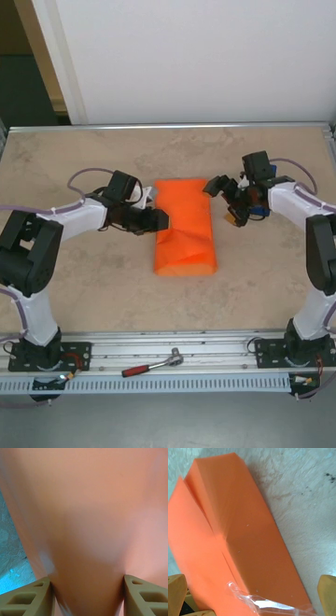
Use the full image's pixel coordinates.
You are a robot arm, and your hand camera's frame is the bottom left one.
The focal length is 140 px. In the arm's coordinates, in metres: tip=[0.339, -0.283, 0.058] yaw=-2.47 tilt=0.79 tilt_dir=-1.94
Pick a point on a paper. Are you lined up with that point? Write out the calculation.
Paper: pixel (90, 518)
Spot straight below the gripper: (86, 583)
Gap right in the image ~ -0.003 m
Gap up in the image ~ 0.042 m
Image right, in the arm's axes = (cos(yaw), sin(yaw)) = (cos(-2.47), sin(-2.47)) = (-0.783, -0.622)
Image up, in the arm's axes = (-sin(yaw), cos(yaw)) = (0.622, -0.783)
Move = gap right * image right + gap up * image up = -0.003 * (-0.783, -0.622) + 0.042 * (0.622, -0.783) = (0.028, -0.031) m
New position = tip + move = (0.339, -0.283) + (0.028, -0.031) = (0.367, -0.314) m
Length of the move = sqrt(0.028**2 + (-0.031)**2) = 0.042 m
Lined up (within 0.02 m)? 0.042 >= 0.02, so no
